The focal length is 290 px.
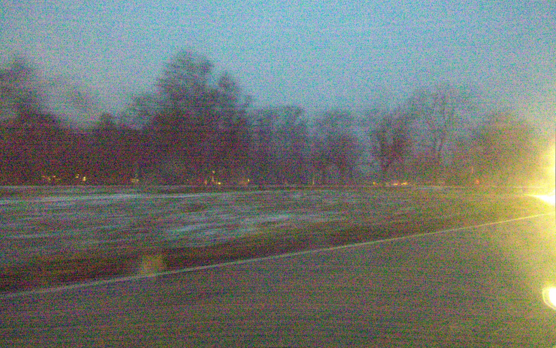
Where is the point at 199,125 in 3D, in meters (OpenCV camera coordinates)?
(-6.06, -3.67, 21.44)

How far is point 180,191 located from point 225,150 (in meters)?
7.58

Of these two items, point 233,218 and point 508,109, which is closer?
point 233,218

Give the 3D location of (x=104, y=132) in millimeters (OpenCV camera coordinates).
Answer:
(-44236, -10442, 71714)

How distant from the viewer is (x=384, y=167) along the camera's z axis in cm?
3139

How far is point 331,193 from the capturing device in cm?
1628

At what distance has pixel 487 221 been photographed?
9665 millimetres

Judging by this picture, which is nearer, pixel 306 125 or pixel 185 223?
pixel 185 223

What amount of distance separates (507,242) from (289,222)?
5.13 meters

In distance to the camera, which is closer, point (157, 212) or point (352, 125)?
point (157, 212)

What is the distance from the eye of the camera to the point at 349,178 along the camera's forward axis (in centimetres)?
4833

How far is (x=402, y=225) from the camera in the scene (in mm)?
8076

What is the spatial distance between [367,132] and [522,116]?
1823 centimetres

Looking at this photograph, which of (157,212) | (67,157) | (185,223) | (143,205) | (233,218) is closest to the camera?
(185,223)

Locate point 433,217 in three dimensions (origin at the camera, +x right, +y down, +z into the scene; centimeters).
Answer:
(513, 134, 954)

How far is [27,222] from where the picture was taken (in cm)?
715

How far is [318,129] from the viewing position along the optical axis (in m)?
31.2

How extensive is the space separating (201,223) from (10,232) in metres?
4.06

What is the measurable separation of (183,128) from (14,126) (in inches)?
491

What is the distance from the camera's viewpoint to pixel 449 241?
6.84m

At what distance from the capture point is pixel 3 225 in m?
6.74

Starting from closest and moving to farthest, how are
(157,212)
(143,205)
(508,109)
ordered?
(157,212), (143,205), (508,109)

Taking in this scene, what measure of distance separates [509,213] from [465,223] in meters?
3.95
